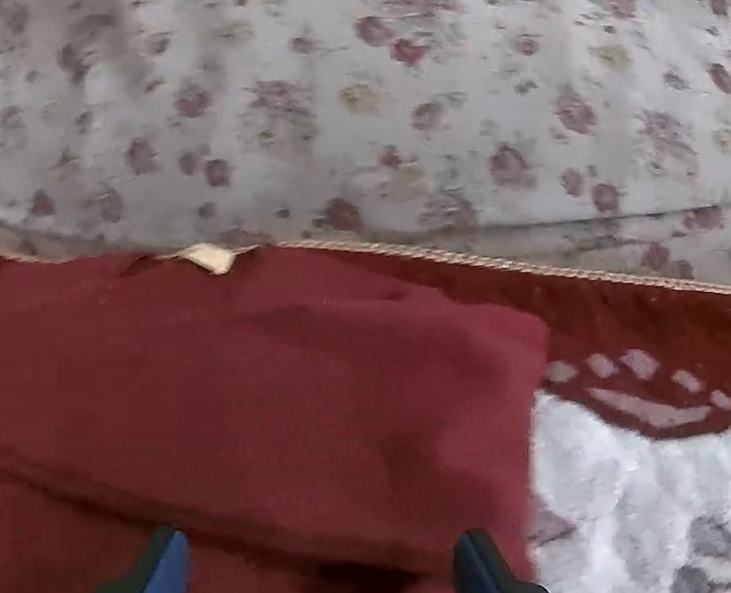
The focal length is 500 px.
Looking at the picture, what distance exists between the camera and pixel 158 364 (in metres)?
0.220

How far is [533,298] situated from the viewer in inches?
12.31

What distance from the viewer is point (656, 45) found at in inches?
11.48

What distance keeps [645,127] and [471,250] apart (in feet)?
0.514

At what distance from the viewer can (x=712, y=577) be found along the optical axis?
0.486 feet

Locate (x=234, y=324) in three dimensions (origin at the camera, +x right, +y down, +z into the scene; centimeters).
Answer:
(-6.5, 1.3, 24.3)

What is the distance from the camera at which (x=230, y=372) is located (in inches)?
8.47

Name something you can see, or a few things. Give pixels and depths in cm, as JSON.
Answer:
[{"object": "dark red garment", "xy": [133, 494], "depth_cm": 16.2}, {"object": "pale floral pillow", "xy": [369, 47], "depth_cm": 31.4}, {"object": "flowered quilt", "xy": [695, 535], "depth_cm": 16.7}]

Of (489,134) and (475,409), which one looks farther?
(489,134)

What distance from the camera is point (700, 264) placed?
306 mm

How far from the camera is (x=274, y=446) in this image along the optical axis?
18.0 cm

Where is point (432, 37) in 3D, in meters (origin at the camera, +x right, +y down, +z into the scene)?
(0.048, -0.180, 0.309)

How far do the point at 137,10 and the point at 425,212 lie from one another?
276 millimetres

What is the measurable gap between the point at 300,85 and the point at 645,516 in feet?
1.052

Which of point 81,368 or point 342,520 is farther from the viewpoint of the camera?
point 81,368

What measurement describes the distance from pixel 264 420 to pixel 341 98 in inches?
8.85

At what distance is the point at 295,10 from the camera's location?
31.5 cm

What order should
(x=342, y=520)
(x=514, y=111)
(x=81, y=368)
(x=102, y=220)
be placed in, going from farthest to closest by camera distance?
1. (x=102, y=220)
2. (x=514, y=111)
3. (x=81, y=368)
4. (x=342, y=520)
